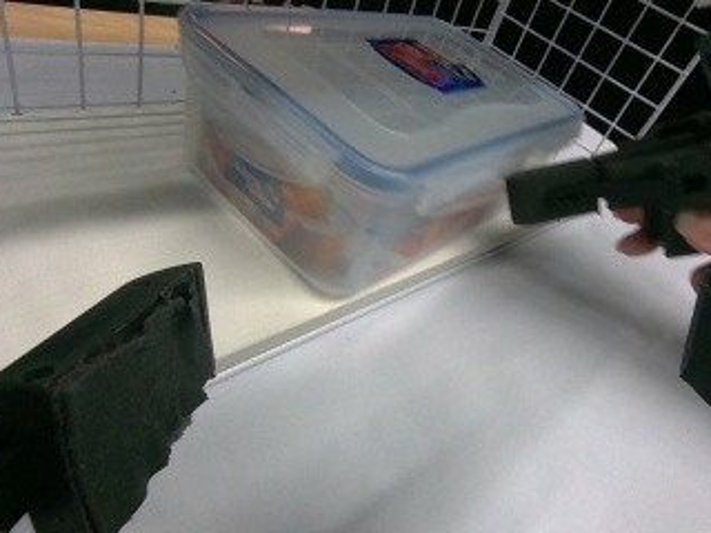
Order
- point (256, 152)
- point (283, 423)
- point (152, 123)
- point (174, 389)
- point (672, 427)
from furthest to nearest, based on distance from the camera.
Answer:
point (152, 123), point (672, 427), point (256, 152), point (283, 423), point (174, 389)

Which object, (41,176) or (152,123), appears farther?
(152,123)

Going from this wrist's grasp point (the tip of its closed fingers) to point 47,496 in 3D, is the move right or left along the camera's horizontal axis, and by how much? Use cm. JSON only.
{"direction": "left", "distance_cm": 5.7}

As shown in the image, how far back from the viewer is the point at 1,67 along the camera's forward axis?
25.6 cm

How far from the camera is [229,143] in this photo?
0.210 meters

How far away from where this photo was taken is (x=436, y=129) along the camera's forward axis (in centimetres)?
19.8

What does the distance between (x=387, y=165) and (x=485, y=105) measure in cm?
9.3

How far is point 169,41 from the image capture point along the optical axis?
1.128ft

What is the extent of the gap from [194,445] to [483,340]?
0.446 feet

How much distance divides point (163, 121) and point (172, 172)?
0.045 m

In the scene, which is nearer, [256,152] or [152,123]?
[256,152]

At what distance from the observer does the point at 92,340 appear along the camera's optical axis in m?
0.065

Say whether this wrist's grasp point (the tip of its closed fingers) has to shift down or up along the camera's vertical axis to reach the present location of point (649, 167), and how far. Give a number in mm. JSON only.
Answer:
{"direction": "up", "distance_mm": 50}

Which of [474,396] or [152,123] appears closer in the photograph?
[474,396]

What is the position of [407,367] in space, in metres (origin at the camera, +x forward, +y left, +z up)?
(0.207, -0.023, -0.044)

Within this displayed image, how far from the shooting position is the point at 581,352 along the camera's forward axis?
0.805 ft

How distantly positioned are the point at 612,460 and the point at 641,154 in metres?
0.137

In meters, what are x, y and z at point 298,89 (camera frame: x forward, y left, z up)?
(0.187, 0.021, 0.067)

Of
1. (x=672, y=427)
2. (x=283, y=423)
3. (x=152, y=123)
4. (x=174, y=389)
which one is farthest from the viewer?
(x=152, y=123)

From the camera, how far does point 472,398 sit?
20.5cm

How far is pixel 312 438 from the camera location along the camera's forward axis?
0.172m

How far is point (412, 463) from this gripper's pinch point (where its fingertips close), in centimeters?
9.1

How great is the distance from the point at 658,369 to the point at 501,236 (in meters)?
0.117

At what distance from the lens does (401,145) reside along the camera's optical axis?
0.590ft

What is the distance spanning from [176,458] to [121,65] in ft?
0.785

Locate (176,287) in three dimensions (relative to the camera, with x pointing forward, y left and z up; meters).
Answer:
(0.080, 0.028, -0.003)

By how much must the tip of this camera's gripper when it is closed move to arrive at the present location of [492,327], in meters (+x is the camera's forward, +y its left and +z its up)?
(0.128, -0.049, -0.024)
